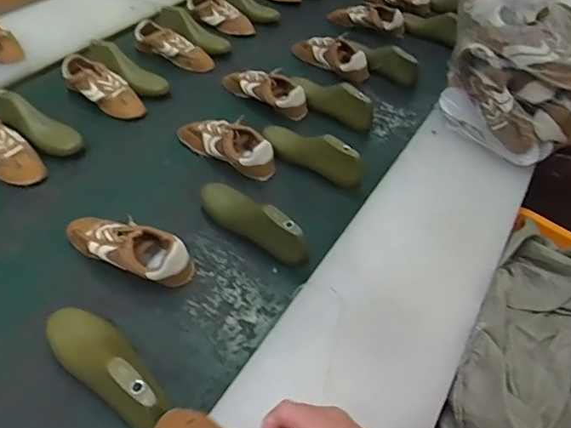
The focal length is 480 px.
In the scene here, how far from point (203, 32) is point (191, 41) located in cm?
5.1

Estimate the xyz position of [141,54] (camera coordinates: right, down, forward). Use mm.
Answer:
(-381, -423, 1270)

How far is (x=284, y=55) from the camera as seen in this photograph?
1.352 meters

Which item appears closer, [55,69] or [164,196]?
[164,196]

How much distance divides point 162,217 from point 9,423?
378 millimetres

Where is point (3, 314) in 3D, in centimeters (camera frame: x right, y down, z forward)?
(-41.9, 14.9, 73.6)

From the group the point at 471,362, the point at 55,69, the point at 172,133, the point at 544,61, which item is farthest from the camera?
the point at 55,69

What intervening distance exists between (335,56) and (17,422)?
3.295 feet

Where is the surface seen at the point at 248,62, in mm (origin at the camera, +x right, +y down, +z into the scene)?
(-101, -410, 1287)

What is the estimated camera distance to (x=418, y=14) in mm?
1571

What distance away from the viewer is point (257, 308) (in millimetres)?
760

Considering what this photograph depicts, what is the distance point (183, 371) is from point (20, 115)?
637 millimetres

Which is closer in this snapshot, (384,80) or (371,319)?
(371,319)

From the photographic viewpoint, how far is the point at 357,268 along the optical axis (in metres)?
0.762

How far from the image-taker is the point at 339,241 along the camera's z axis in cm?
79.2

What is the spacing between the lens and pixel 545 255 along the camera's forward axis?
2.791 ft

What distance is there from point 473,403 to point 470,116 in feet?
1.979

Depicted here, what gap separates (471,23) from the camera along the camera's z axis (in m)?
0.908

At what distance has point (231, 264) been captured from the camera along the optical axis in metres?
0.818

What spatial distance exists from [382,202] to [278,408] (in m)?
0.536

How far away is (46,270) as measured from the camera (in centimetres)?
79.4

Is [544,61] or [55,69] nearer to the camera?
[544,61]

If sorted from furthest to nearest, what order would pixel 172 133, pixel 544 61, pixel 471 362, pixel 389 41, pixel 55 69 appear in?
pixel 389 41 → pixel 55 69 → pixel 172 133 → pixel 544 61 → pixel 471 362
